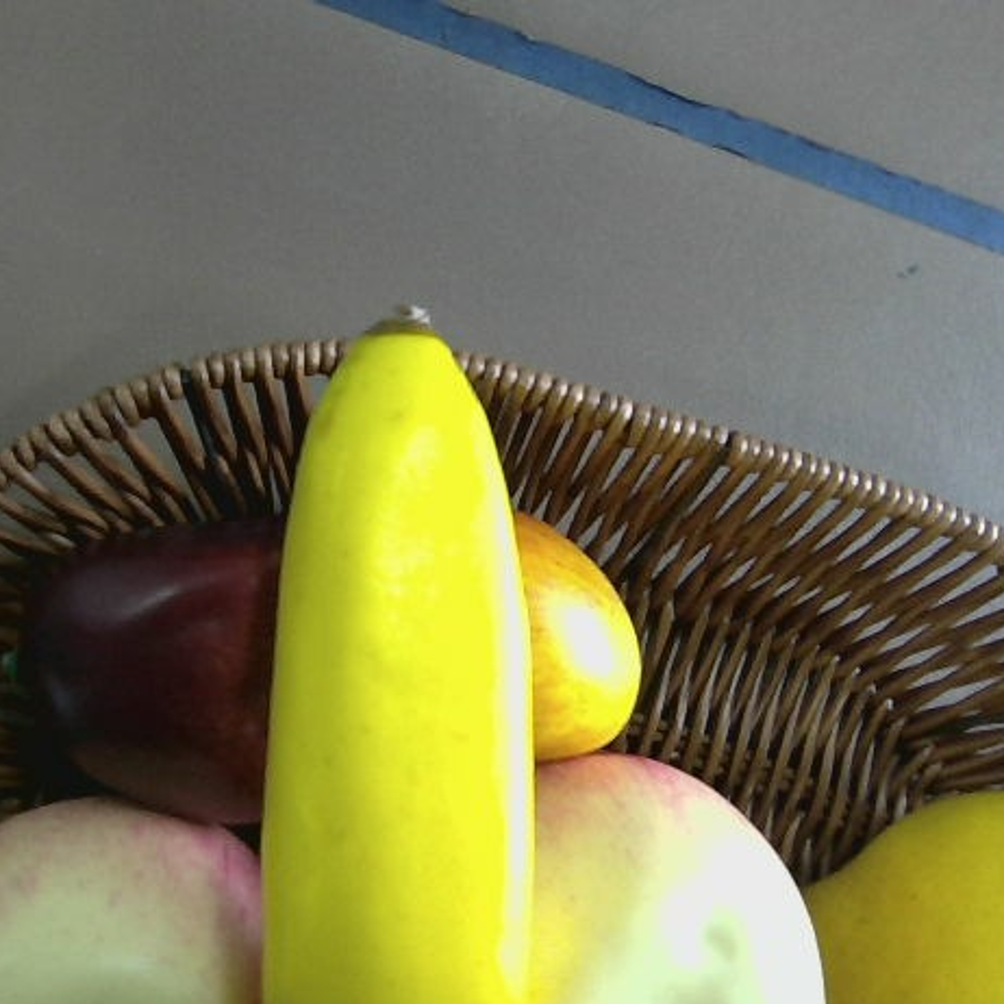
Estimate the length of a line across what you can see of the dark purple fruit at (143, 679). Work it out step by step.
Actual span ~ 5.0 cm
Endpoints: (134, 801), (156, 530)
Span in pixels = sqrt((156 - 134)**2 + (801 - 530)**2) = 272 px
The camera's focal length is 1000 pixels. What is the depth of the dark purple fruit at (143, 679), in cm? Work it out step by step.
Depth = focal length * actual span / span in pixels = 1000 * 5.0 / 272 = 18.4 cm
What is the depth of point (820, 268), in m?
0.248
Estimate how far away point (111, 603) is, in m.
0.183
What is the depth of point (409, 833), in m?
0.139
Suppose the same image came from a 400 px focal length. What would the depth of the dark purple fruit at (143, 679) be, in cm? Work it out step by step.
Depth = focal length * actual span / span in pixels = 400 * 5.0 / 272 = 7.4 cm
